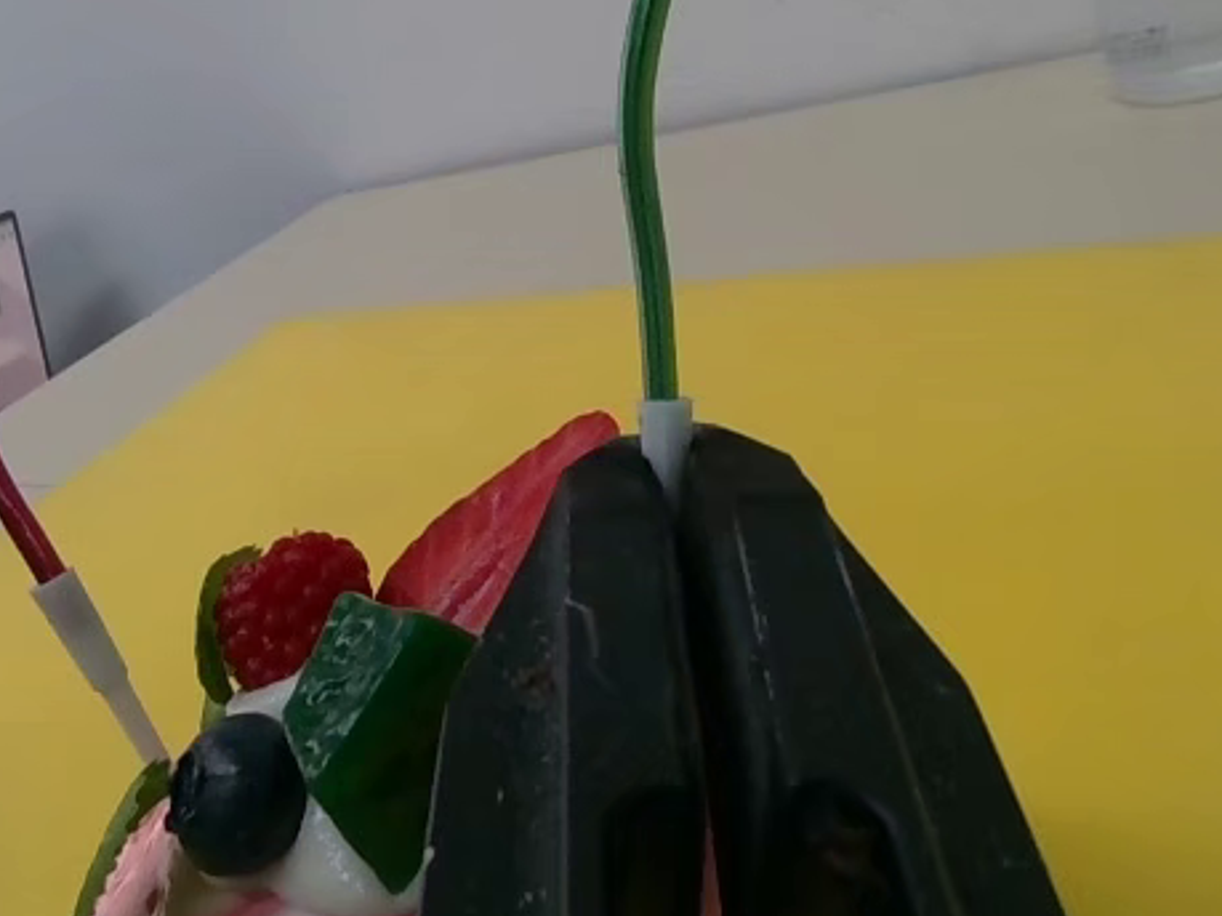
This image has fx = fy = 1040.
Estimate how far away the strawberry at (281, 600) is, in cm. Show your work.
Real size ≈ 1.9 cm
Edges: (224, 658), (342, 539)
Size in the image = sqrt((342 - 224)^2 + (658 - 539)^2) = 168 px
Depth = focal length * real size / size in the image = 1040 * 1.9 / 168 = 11.8 cm
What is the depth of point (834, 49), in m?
0.591
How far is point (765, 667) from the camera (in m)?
0.065
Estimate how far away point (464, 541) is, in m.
0.121
